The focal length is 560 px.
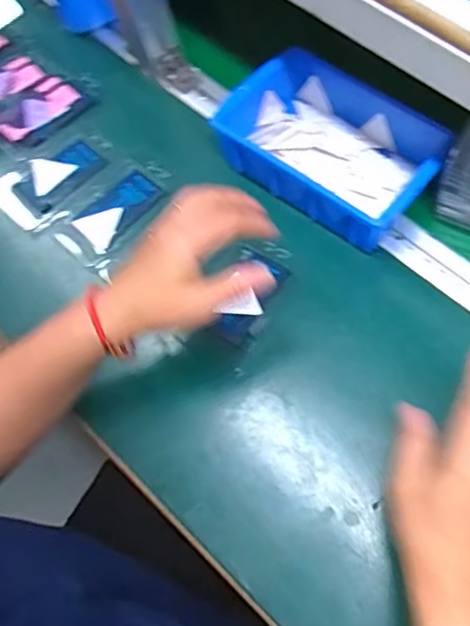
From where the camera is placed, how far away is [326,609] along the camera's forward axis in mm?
428

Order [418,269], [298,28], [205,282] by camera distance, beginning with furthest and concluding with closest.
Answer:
[298,28] > [418,269] > [205,282]

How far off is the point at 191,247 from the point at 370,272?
0.195 metres

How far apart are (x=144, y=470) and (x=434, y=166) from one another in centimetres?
36.0

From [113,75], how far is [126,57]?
1.09 inches

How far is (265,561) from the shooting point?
0.444 meters

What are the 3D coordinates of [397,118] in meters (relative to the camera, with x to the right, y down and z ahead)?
(0.166, -0.200, 0.544)

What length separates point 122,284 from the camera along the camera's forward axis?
423 millimetres

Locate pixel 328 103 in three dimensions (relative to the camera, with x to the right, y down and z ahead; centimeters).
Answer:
(10.1, -22.7, 58.3)

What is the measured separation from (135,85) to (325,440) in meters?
0.450

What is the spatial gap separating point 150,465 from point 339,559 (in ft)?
0.556

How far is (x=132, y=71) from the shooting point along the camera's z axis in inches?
26.20

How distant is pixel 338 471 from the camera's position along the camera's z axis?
45.9cm

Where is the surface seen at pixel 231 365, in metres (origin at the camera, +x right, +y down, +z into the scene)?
(-0.001, 0.045, 0.502)

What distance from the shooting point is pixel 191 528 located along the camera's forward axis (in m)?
0.463

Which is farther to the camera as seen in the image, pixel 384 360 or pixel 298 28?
pixel 298 28

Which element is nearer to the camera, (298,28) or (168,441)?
(168,441)

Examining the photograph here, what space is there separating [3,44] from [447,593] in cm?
72.1

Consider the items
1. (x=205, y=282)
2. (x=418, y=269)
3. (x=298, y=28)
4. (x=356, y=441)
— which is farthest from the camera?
(x=298, y=28)

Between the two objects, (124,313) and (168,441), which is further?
(168,441)

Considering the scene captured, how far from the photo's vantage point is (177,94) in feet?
2.118

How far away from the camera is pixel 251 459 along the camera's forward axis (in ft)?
1.547

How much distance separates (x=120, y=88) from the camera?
65.6cm
